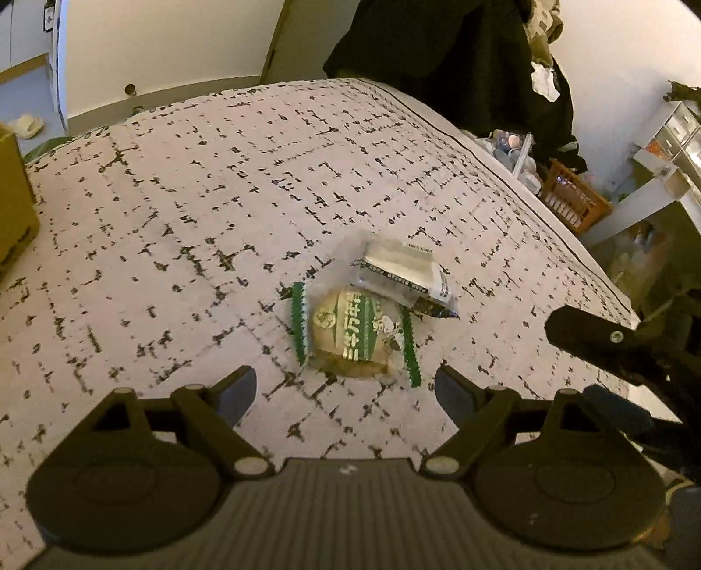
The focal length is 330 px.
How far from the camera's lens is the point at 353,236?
9.78 inches

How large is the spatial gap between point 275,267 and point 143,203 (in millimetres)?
115

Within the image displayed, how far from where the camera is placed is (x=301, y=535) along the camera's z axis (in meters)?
0.04

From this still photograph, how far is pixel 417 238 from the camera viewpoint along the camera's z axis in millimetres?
274

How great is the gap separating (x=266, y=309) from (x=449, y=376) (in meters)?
0.11

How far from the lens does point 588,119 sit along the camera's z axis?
578 mm

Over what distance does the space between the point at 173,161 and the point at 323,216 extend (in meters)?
0.14

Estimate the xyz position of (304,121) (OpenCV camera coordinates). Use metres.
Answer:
(-0.047, -0.187, 0.320)

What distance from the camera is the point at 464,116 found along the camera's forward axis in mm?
441

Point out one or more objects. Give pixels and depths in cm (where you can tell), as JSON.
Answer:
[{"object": "cardboard box", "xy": [13, 210]}, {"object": "patterned bedspread", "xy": [197, 197], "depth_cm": 21.9}, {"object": "white label", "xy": [403, 272], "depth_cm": 20.0}, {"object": "green-edged packet", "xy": [355, 333], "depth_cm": 18.2}]

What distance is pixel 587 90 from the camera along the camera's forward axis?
54.0 centimetres

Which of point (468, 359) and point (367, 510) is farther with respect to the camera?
point (468, 359)

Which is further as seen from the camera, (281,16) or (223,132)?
(281,16)

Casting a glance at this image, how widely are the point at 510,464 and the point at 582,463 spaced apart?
18mm

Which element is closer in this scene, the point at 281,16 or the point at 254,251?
the point at 254,251

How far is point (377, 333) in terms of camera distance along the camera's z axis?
0.19 meters

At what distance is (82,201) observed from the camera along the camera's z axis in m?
0.18

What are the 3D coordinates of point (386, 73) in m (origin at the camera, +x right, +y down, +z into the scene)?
(0.064, -0.371, 0.460)
